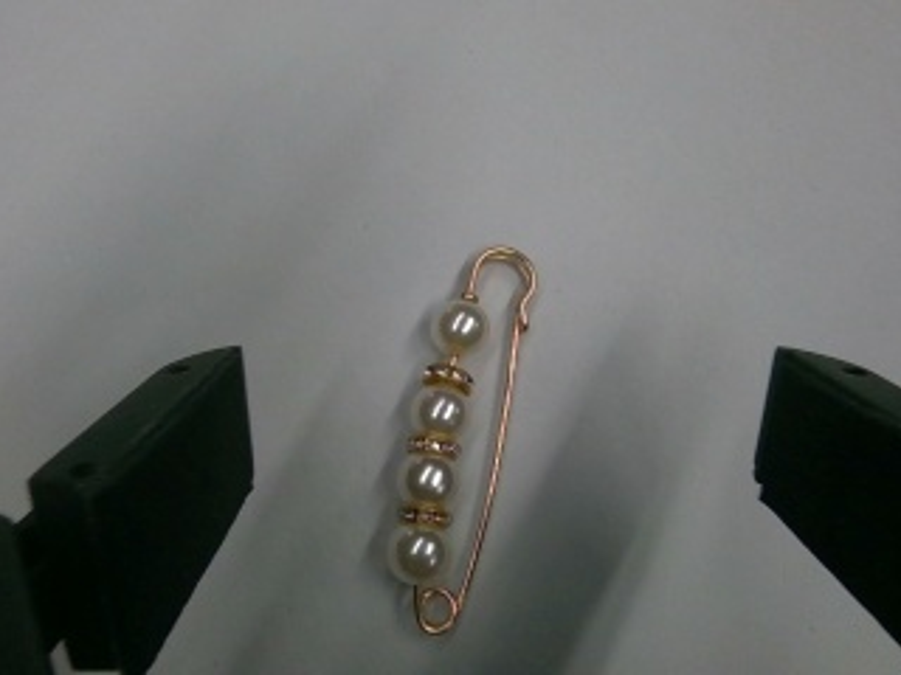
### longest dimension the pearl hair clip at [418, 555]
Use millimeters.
78mm, roughly.

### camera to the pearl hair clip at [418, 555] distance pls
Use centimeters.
It's about 11.0cm away.

